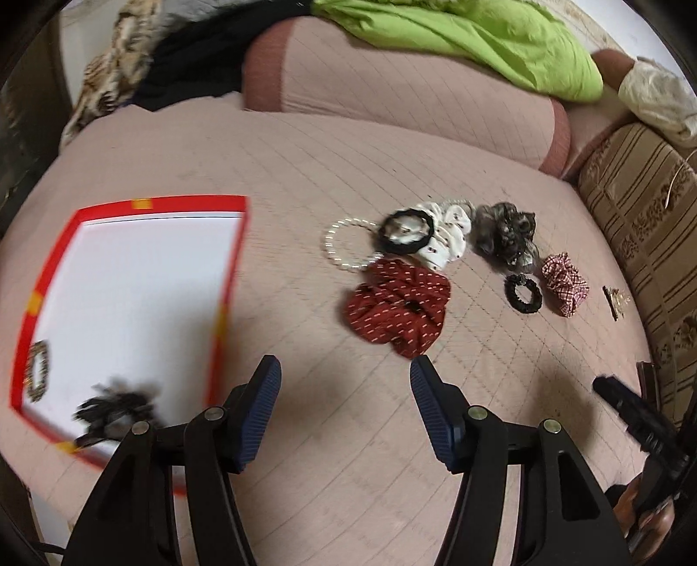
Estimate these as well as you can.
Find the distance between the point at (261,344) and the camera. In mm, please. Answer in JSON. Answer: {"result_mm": 202}
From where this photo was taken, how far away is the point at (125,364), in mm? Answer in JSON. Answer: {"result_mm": 162}
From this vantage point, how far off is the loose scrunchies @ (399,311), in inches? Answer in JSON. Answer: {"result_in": 8.2}
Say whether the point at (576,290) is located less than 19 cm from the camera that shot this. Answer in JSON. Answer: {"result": false}
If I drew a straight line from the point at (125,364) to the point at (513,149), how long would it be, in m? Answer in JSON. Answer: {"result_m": 0.759}
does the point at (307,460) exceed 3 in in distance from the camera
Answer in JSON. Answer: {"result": true}
